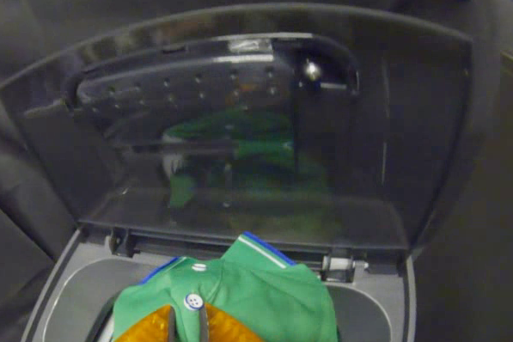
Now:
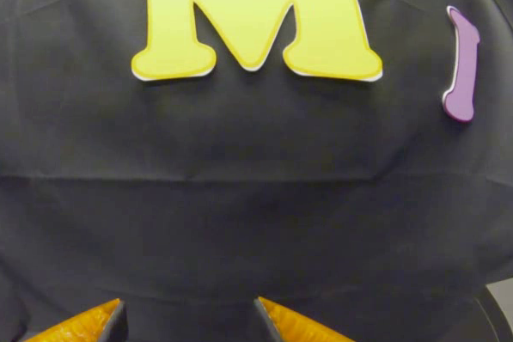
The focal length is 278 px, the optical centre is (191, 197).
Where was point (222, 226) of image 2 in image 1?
hidden
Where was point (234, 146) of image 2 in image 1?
out of view
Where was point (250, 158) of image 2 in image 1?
[248, 2]
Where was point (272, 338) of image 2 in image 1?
on the gripper
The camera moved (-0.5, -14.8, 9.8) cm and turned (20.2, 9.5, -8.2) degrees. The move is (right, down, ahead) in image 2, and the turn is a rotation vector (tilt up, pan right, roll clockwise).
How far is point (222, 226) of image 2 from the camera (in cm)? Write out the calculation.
Same point in image 1: hidden, so can't triangulate
Estimated depth ≈ 37.2 cm
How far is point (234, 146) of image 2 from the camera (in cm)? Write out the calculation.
Same point in image 1: out of view, so can't triangulate
Estimated depth ≈ 31.9 cm
